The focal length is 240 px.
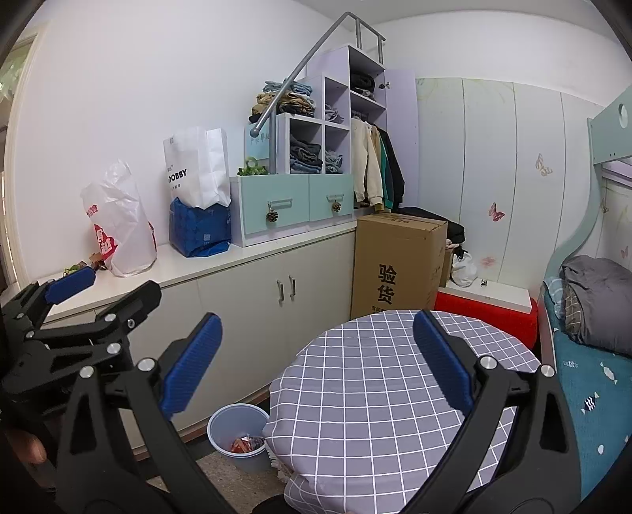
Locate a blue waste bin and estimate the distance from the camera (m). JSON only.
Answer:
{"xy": [239, 439], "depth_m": 0.736}

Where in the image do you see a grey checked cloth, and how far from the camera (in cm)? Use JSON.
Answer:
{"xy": [375, 395], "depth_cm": 35.8}

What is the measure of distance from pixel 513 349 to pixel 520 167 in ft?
4.571

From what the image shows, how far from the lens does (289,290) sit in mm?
1076

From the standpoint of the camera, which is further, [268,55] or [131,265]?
[268,55]

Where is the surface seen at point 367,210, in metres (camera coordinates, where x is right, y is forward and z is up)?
(0.329, 1.588, 0.230)

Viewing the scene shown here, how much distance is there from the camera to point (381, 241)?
4.035ft

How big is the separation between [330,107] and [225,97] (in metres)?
0.641

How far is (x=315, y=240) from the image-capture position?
114.2 centimetres

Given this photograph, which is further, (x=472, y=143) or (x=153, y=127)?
(x=472, y=143)

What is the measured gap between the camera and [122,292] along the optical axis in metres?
0.546

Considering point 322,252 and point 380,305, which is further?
point 380,305

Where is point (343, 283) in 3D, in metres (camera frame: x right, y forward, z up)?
(0.143, 1.381, -0.223)

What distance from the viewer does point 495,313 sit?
115.0cm

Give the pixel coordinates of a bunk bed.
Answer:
[571, 409]

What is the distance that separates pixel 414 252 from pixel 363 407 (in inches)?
35.78

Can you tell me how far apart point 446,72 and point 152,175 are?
203.6 cm

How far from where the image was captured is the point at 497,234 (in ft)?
4.487

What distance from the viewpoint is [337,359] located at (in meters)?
0.458

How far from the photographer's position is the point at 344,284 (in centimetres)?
139.3
